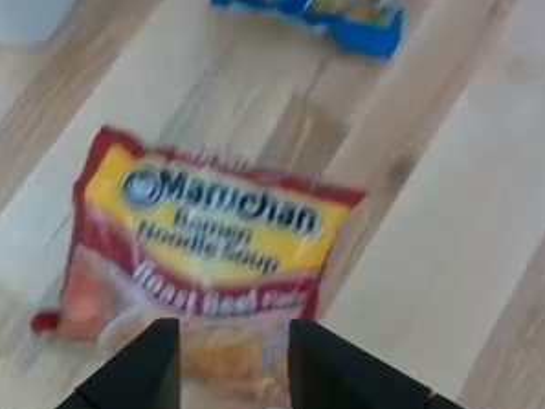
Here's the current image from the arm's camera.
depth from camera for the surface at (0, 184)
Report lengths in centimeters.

29.4cm or so.

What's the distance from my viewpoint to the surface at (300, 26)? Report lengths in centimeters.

The camera is 36.0cm from the surface at (300, 26).

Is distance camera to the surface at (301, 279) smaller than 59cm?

yep

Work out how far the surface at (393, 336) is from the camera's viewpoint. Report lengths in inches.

The surface at (393, 336) sits about 13.3in away.

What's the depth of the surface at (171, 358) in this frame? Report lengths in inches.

Estimated at 3.4in.

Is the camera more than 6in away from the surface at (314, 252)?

yep

